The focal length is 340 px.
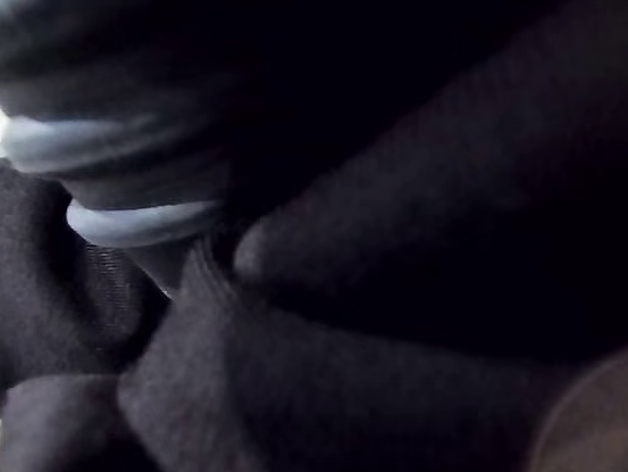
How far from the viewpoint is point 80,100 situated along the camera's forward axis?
47 millimetres

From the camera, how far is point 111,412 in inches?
1.65

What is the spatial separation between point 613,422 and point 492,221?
1.22 inches

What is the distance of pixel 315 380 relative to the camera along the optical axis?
0.041m

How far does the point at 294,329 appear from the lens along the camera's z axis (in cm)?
4.4

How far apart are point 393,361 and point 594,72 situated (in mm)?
39

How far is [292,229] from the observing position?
0.150ft

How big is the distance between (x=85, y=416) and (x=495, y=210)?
59 mm

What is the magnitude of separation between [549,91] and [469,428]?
0.127 ft

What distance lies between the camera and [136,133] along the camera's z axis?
0.049 metres

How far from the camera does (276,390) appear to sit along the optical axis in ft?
0.130

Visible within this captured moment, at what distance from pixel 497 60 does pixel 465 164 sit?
0.013m

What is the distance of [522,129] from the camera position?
41 millimetres

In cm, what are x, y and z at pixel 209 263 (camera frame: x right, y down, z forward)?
(-1.5, 0.4, 4.7)

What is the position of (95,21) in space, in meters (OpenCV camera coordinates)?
(-0.028, -0.027, 0.041)

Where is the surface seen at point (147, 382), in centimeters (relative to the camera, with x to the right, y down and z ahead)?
(-2.2, 2.0, 4.3)

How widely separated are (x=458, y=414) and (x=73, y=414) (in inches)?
1.92

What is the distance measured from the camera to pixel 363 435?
38 millimetres
